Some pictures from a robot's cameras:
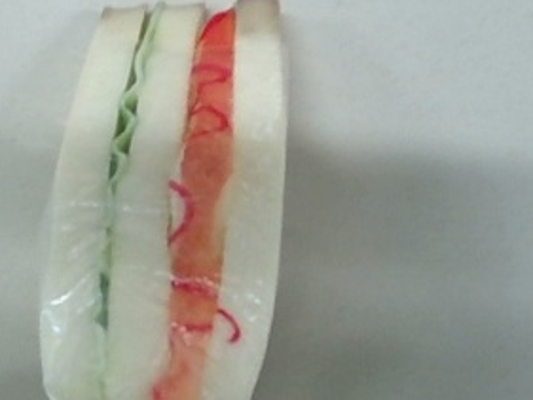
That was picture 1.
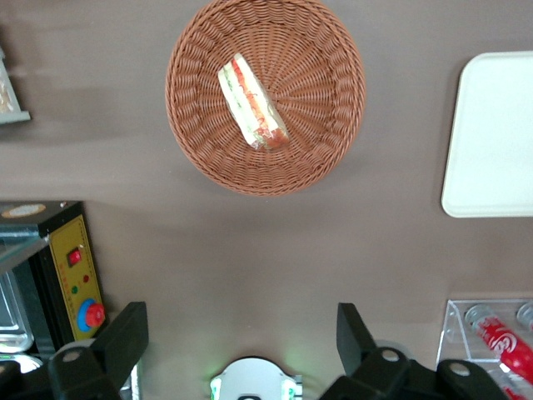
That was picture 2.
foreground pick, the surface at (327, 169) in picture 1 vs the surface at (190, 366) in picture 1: The surface at (190, 366) in picture 1
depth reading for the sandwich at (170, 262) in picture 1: 135 millimetres
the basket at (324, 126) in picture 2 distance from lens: 521 millimetres
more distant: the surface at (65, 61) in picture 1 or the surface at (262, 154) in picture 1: The surface at (65, 61) in picture 1
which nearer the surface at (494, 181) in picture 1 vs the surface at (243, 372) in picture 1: The surface at (243, 372) in picture 1
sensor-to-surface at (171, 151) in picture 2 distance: 554 millimetres
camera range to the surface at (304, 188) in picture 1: 209 millimetres
